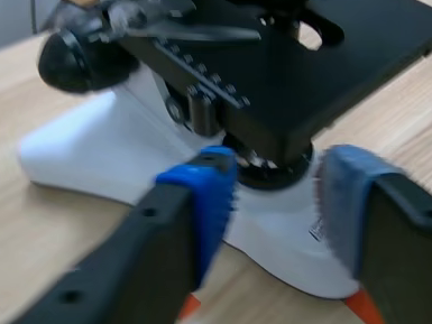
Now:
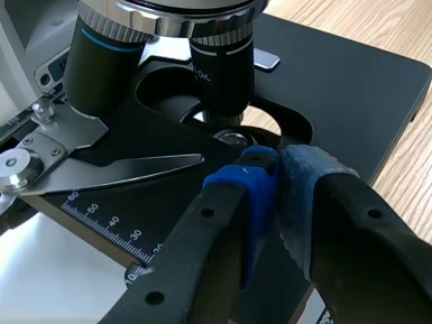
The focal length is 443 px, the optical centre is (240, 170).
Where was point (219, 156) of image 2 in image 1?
[271, 38]
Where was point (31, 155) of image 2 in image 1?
[140, 9]
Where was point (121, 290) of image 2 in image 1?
[165, 168]
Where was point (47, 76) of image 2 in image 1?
out of view
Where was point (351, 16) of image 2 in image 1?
hidden
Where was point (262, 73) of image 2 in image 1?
out of view
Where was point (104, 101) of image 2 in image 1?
out of view
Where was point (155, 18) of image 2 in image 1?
out of view
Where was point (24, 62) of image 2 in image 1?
out of view
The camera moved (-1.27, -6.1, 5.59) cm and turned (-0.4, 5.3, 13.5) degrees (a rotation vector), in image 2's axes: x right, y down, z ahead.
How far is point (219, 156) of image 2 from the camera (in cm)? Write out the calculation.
Same point in image 1: (271, 38)
Lens distortion: small
Without the rotation = (271, 38) rotated by (0.4, -5.3, -13.5) degrees = (198, 36)
Shift in y = 36 - 156 = -120 px
Pixels from centre = 36 - 170 = -134 px
Depth = (focal length * move down - pixels from centre * move ahead) / shift = (443 * (-6.1) - (-134) * 5.59) / (-120) = (-2702.3 - (-749.06)) / (-120) = -1953.24 / (-120) = 16.3 cm
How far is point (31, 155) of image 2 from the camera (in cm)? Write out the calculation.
Same point in image 1: (140, 9)
Lens distortion: small
Without the rotation = (140, 9) rotated by (0.4, -5.3, -13.5) degrees = (59, 34)
Shift in y = 34 - 155 = -121 px
Pixels from centre = 34 - 170 = -136 px
Depth = (focal length * move down - pixels from centre * move ahead) / shift = (443 * (-6.1) - (-136) * 5.59) / (-121) = (-2702.3 - (-760.24)) / (-121) = -1942.06 / (-121) = 16.1 cm
